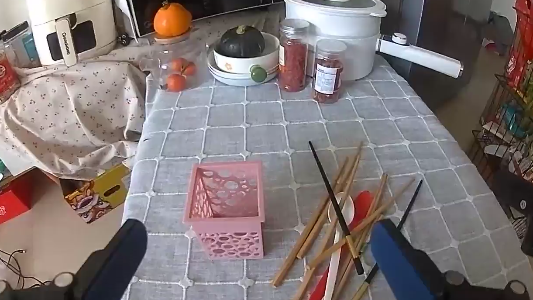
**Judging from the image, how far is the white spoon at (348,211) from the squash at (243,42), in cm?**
Approximately 39.2 cm

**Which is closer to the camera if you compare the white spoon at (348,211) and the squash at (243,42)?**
The white spoon

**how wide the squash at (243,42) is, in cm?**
Approximately 9.8 cm

